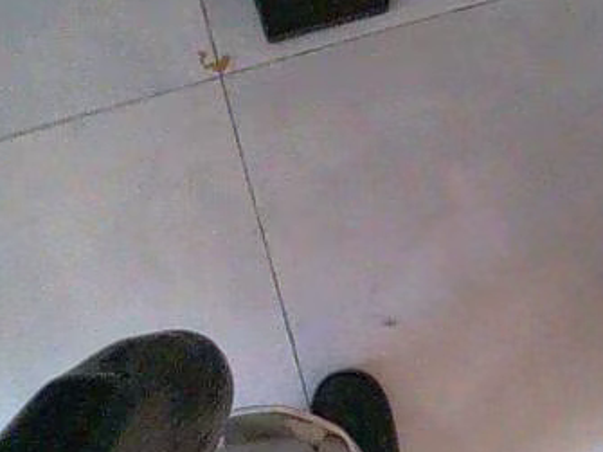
- How far is the surface at x=193, y=370 from where the picture was taken? Measure in mm.
= 96
- Taking 300 millimeters as the threshold, is the surface at x=94, y=211 beyond it from the camera?
= Yes.
- What's the camera depth reading for the surface at x=458, y=125? Measure in mm.
= 642
